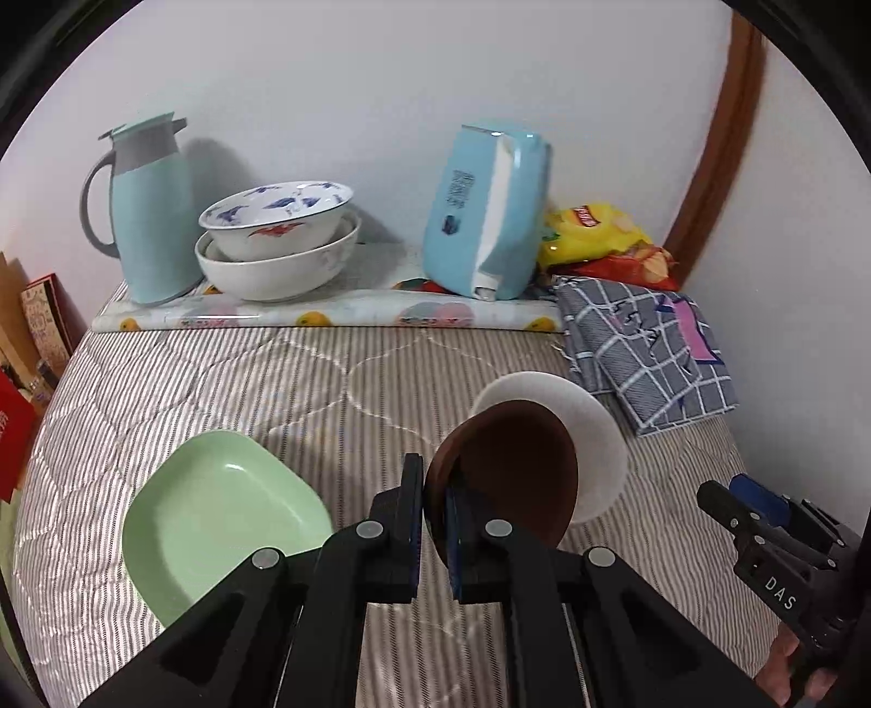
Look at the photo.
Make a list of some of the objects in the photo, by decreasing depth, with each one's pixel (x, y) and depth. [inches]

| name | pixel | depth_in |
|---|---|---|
| yellow chip bag | [594, 231] | 15.4 |
| large white bowl | [284, 194] | 14.5 |
| red snack bag | [644, 265] | 14.3 |
| gray plaid cloth | [656, 351] | 13.2 |
| blue electric kettle | [482, 235] | 12.7 |
| large white bowl | [284, 278] | 11.3 |
| large white bowl | [601, 452] | 9.0 |
| green square plate | [221, 497] | 7.6 |

